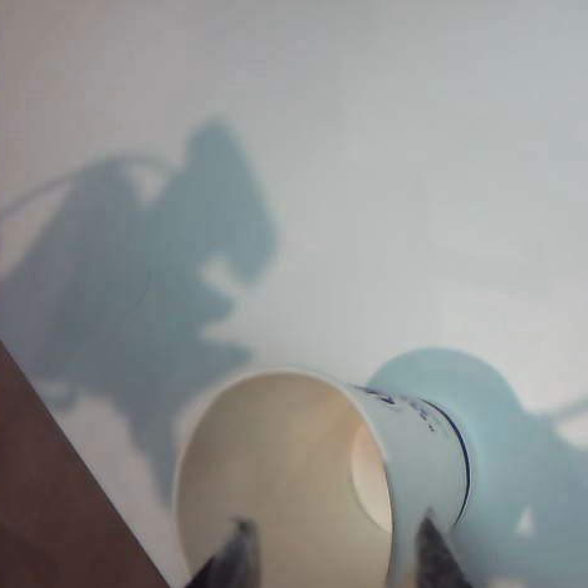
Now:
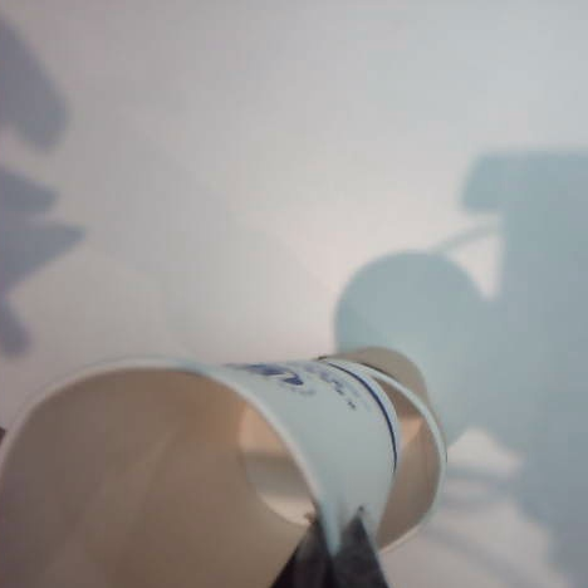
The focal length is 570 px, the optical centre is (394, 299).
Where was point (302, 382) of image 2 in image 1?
moved
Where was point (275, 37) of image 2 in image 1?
[581, 163]
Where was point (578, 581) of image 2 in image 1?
out of view
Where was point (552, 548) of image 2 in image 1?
out of view
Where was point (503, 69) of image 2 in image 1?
out of view
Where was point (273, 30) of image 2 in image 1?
[578, 154]
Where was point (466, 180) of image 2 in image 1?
out of view
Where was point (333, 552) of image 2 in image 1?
on the gripper
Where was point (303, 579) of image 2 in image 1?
on the gripper
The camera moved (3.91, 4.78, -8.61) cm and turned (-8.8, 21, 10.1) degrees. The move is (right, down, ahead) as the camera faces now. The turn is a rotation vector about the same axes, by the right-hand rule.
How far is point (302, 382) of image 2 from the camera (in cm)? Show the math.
Match in image 1: it moved, so can't triangulate
Estimated depth ≈ 12.5 cm
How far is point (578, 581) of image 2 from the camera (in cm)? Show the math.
Match in image 1: out of view, so can't triangulate
Estimated depth ≈ 30.1 cm
